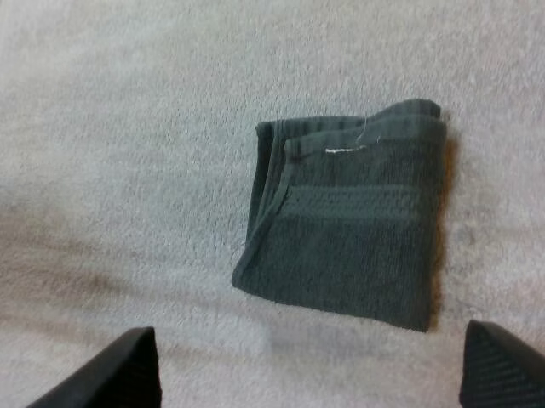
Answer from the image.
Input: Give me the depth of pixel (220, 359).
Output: 41.4cm
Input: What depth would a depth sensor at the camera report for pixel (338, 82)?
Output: 43.0cm
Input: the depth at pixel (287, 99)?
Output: 45.0cm
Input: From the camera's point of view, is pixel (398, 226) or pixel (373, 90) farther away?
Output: Pixel (373, 90)
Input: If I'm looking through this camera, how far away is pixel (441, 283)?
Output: 34.8cm
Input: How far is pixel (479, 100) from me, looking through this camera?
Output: 37.0cm
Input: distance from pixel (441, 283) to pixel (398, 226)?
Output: 4.8cm
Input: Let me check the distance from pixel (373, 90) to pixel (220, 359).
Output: 24.6cm
